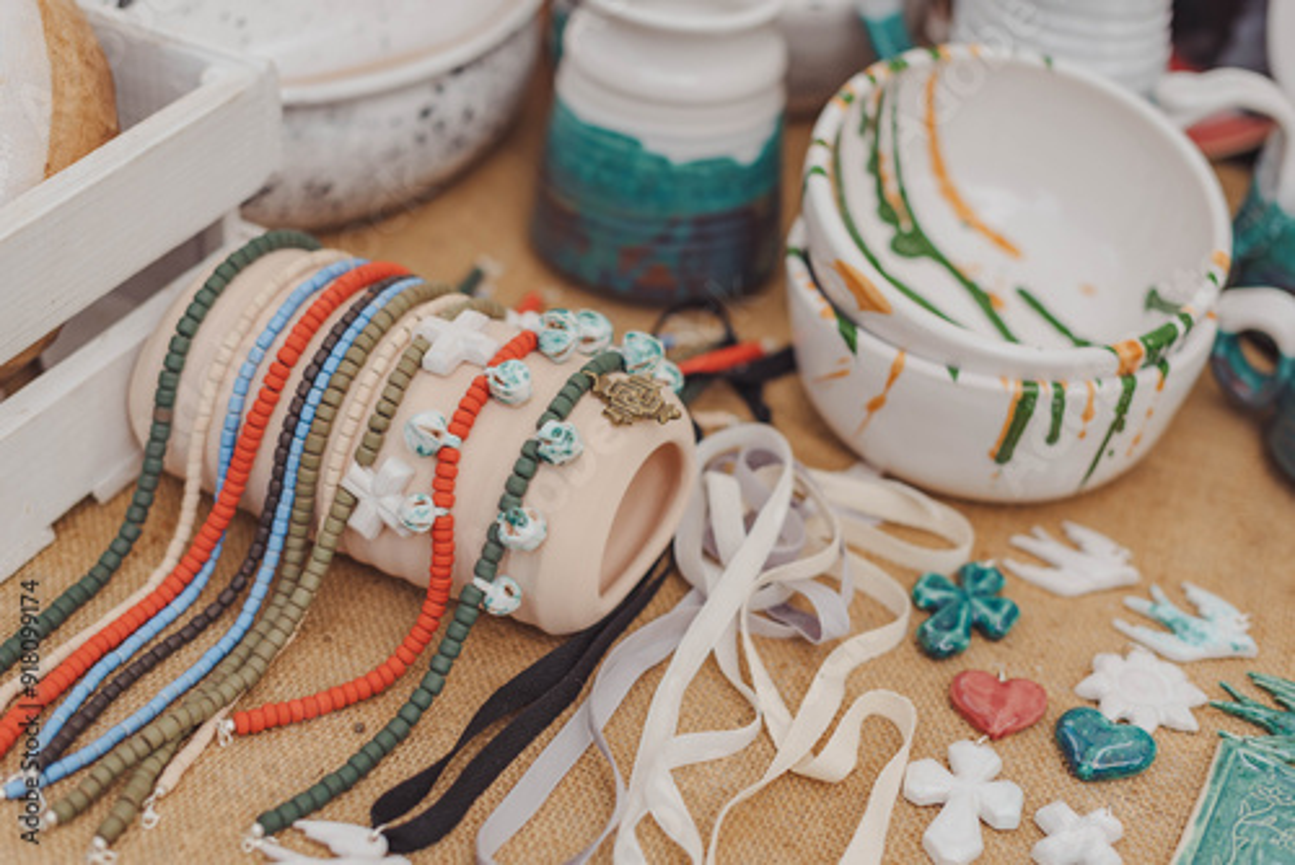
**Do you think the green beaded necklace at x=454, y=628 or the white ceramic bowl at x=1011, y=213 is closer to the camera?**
I'd say the green beaded necklace.

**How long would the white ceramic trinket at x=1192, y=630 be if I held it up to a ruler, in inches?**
Probably 1.8 in.

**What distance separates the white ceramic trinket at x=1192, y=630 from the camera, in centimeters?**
It's about 68.4 cm away.

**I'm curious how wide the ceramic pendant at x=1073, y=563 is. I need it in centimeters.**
Roughly 2.5 cm.

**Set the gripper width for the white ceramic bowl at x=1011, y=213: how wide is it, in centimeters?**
16.3 cm, roughly.

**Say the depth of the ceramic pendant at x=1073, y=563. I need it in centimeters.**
70.5 cm.

